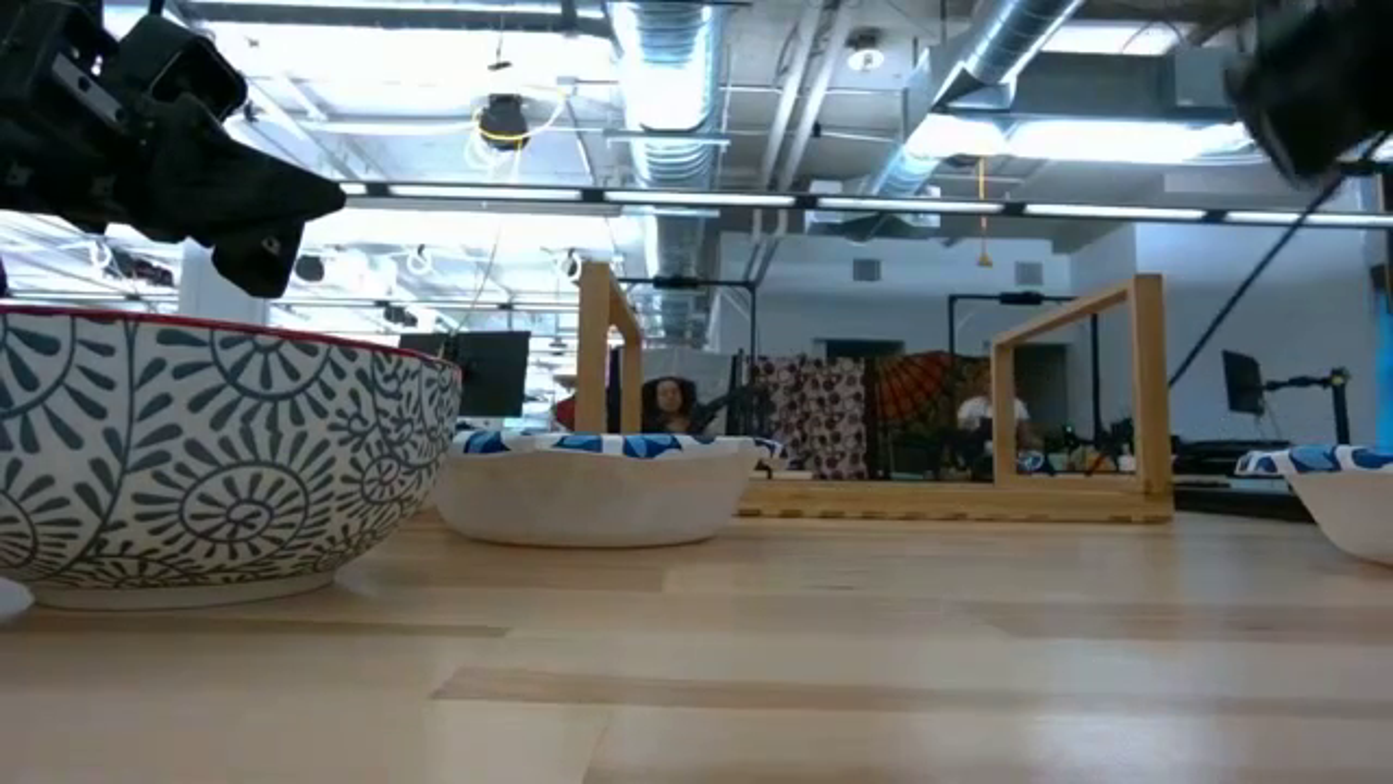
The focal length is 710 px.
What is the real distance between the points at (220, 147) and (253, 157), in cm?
1.6
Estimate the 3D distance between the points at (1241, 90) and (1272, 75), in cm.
1.1
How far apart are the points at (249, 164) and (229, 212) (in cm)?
2.6
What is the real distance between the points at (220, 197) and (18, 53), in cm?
8.6
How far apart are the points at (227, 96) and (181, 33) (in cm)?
4.3
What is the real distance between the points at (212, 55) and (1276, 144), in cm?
51.2
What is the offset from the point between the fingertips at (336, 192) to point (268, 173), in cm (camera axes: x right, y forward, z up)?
-2.9, -1.2, 0.7
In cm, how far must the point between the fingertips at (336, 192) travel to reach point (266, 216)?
3.8
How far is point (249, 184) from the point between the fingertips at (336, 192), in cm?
3.9
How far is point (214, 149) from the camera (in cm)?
35.9
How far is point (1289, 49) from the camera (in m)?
0.255
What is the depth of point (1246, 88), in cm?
27.1
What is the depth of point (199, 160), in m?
0.360
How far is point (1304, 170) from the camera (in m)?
0.279
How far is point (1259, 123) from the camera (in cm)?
27.0
